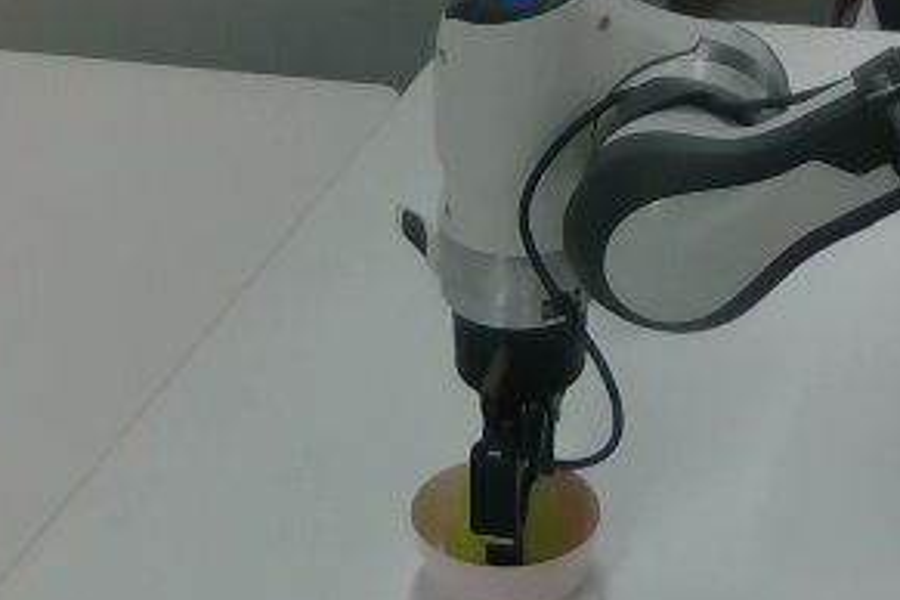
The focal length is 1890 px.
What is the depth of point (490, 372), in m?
1.025
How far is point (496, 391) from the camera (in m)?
1.031
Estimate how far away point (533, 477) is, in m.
1.064
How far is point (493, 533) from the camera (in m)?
1.054
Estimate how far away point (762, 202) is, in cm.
82.9
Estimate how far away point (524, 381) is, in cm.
102.3
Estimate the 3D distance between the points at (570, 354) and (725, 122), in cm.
19.6
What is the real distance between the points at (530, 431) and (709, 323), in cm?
20.2
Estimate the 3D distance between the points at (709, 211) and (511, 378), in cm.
21.3
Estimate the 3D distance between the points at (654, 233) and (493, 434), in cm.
23.1
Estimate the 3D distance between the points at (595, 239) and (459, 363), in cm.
19.7
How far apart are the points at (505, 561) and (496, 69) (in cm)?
30.7
